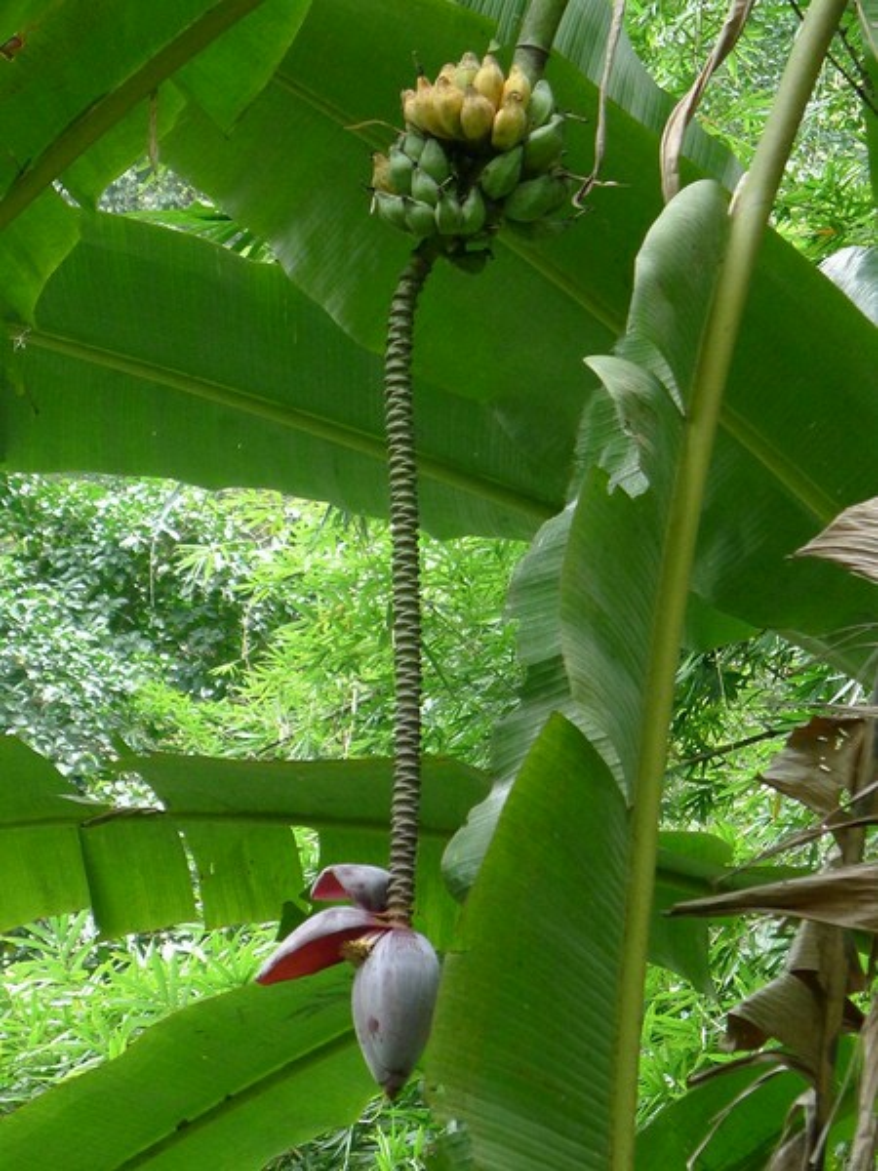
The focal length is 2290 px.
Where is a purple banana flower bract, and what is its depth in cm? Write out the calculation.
Pixel: (377, 969)
Edges: (320, 873), (414, 1066)
Apparent span = sqrt((414 - 320)^2 + (1066 - 873)^2) = 215 px
Real span: about 25.7 cm
Depth = focal length * real span / apparent span = 2290 * 25.7 / 215 = 273.7 cm
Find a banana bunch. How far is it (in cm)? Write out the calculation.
Pixel: (473, 157)
Edges: (383, 219), (553, 100)
Apparent span = sqrt((553 - 383)^2 + (219 - 100)^2) = 208 px
Real span: about 29.8 cm
Depth = focal length * real span / apparent span = 2290 * 29.8 / 208 = 328.1 cm
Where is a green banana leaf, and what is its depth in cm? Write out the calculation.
Pixel: (537, 970)
Edges: (514, 1170), (568, 725)
Apparent span = sqrt((568 - 514)^2 + (1170 - 725)^2) = 448 px
Real span: about 56.8 cm
Depth = focal length * real span / apparent span = 2290 * 56.8 / 448 = 290.3 cm
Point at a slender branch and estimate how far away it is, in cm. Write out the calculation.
Pixel: (402, 588)
Edges: (402, 922), (414, 254)
Apparent span = sqrt((414 - 402)^2 + (922 - 254)^2) = 668 px
Real span: about 83.2 cm
Depth = focal length * real span / apparent span = 2290 * 83.2 / 668 = 285.2 cm
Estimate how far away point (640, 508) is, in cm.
320.1
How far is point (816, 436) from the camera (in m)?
4.676
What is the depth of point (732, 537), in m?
4.789
